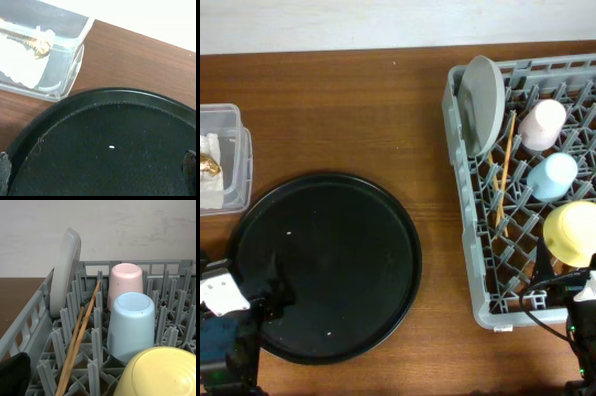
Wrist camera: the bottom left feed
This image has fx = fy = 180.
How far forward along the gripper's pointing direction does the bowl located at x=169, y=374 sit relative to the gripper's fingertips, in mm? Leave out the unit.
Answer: 52
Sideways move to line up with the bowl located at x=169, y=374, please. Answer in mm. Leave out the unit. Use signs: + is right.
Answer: +54
